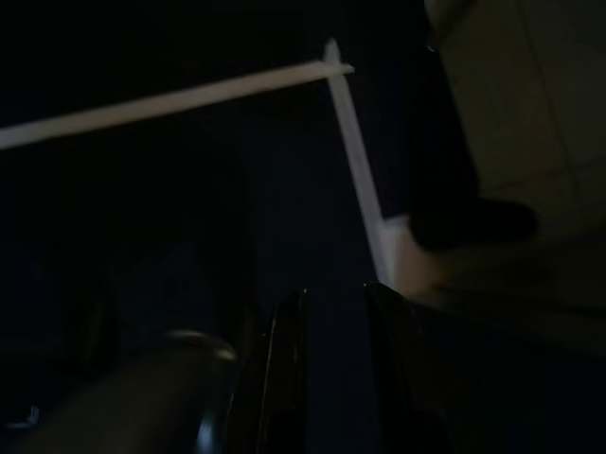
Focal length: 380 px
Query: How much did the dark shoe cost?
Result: The photo doesn't show what the shoe cost, so I can't tell.
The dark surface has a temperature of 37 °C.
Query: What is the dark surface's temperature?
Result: The dark surface's temperature is 37 °C.
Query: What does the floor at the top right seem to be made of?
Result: It seems to be made of tiles.
Query: please estimate depth for the surface at (310, 238)
(Unit: m) Use a full sentence.
Result: Seen from the camera, the surface at (310, 238) lies at a depth of 0.562 metres.
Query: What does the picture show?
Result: A dim, blurry view past dark gripper fingers shows a dark surface marked with pale strips, with what looks like a person's leg and dark shoe on a tiled floor at the right.
Query: Camera distance of the white tape at pixel (355, 161)? (Unit: m) Use a full sentence.
Result: The distance from the camera to the white tape at pixel (355, 161) is 0.562 metres.
